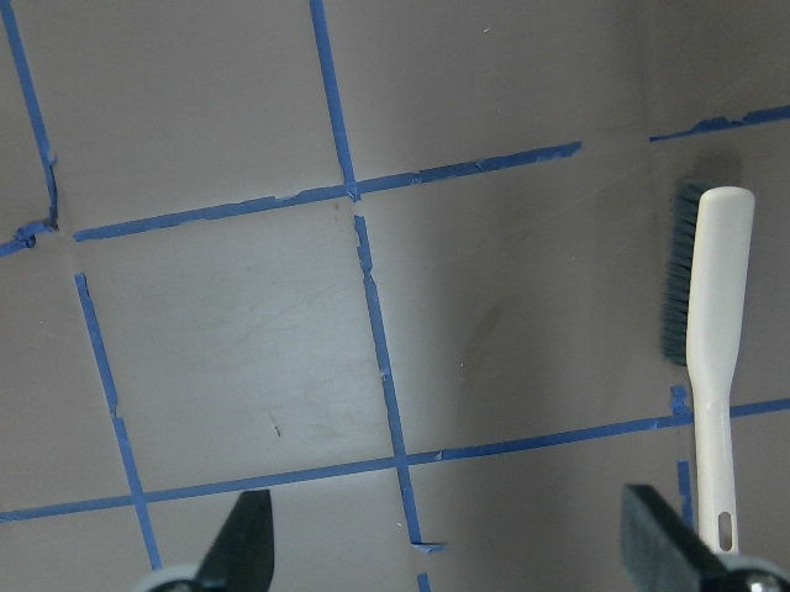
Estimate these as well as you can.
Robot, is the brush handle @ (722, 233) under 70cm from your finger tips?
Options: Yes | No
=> Yes
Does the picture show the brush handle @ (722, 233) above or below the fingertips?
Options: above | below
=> above
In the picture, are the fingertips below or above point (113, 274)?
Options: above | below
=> below
